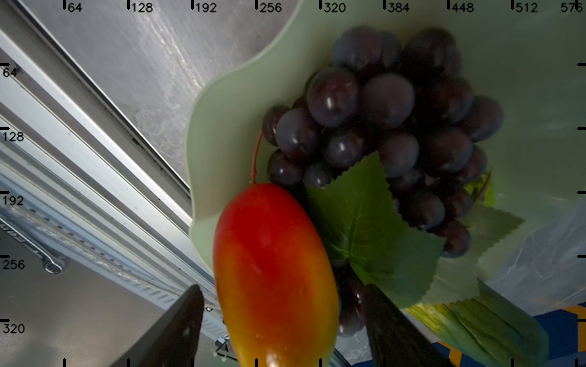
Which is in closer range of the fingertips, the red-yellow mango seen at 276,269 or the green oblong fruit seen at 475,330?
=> the red-yellow mango
